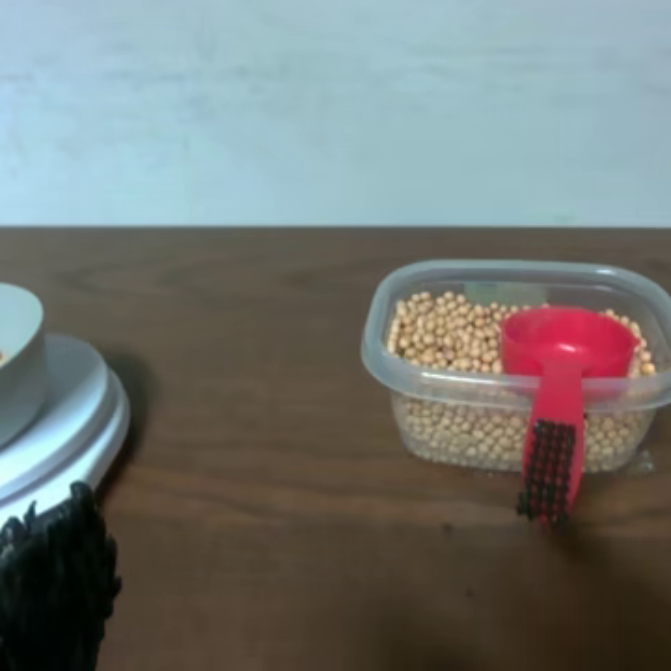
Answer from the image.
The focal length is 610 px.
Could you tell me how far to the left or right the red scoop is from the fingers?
0.10 m right

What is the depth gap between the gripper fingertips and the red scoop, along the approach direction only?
0.21 m

